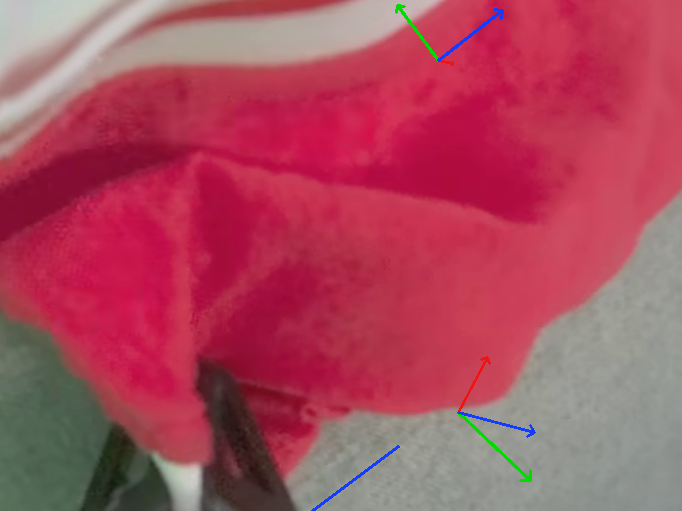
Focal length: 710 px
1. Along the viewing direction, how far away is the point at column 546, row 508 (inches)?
~7.7 inches
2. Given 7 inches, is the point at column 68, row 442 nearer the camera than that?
yes
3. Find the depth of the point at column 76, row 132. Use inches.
~3.6 inches
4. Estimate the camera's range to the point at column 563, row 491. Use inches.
~7.9 inches
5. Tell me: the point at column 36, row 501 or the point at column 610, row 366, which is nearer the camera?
the point at column 36, row 501
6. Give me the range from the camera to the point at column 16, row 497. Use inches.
~3.7 inches
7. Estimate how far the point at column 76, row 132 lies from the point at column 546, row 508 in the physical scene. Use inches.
~6.3 inches
